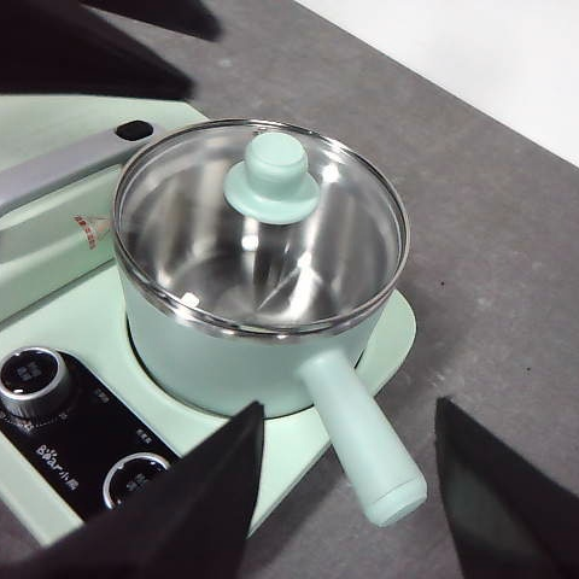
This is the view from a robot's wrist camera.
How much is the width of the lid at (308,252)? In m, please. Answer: 0.154 m
